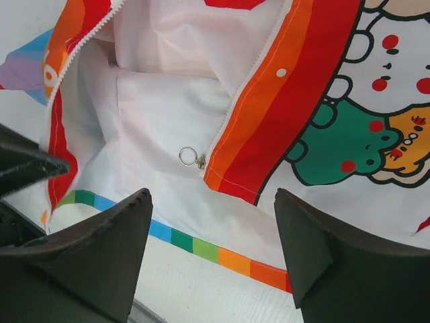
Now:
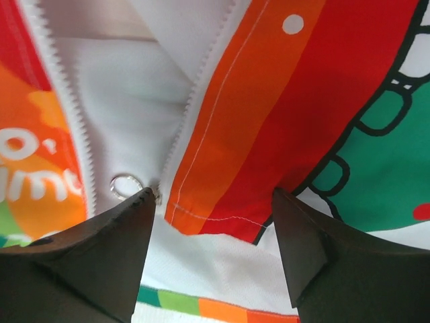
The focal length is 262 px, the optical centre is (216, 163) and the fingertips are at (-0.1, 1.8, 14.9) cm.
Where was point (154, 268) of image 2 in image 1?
[192, 218]
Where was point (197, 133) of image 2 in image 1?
[228, 127]
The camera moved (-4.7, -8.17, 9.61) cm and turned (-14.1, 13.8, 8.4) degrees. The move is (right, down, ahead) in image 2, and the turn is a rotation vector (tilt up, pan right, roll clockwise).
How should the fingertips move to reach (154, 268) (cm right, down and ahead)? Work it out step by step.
Match in image 1: (192, 218)
Lens distortion: small
Corrected for the turn = (192, 218) rotated by (14.1, -13.8, -8.4) degrees = (131, 161)
Shift in y = 161 - 268 = -107 px
Pixels from centre = 161 - 163 = -2 px
Depth = (focal length · move down - pixels from centre · move ahead) / shift = (262 · (-8.17) - (-2) · 9.61) / (-107) = (-2140.54 - (-19.22)) / (-107) = -2121.32 / (-107) = 19.8 cm
Right of the camera = (x - centre x) · depth / focal length = (154 - 216) · 19.8 / 262 = -4.7 cm
Down from the camera = (y - centre y) · depth / focal length = (268 - 163) · 19.8 / 262 = 7.9 cm
Offset = (right, down, depth) - fingertips = (-4.7, 7.9, 19.8) - (-0.1, 1.8, 14.9) = (-4.6, 6.1, 4.9) cm
Between the fingers? no
